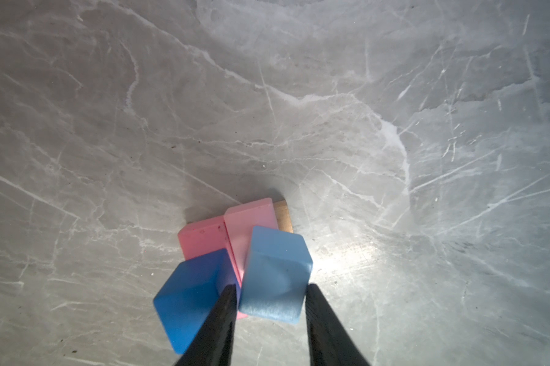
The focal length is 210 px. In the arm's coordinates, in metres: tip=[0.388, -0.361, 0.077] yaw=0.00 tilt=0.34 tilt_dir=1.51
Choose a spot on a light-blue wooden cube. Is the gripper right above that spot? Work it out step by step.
Light-blue wooden cube: pixel (276, 269)
Going straight down, the gripper lands at: (269, 298)
Error right in the picture ≈ 0.003 m
Error up in the picture ≈ 0.014 m
Picture right, in the arm's axes = (cos(yaw), sin(yaw)) = (cos(0.00), sin(0.00)) = (1.000, 0.000)
Picture up, in the arm's axes = (-sin(yaw), cos(yaw)) = (0.000, 1.000)
Move = error right × picture right + error up × picture up = 0.003 × (1.000, 0.000) + 0.014 × (0.000, 1.000) = (0.003, 0.014) m
Target = tip + move = (0.388, -0.361) + (0.003, 0.014) = (0.391, -0.347) m
Distance to move = √(0.003² + 0.014²) = 0.014 m
Lined up (within 0.02 m)? 0.014 < 0.02, so yes
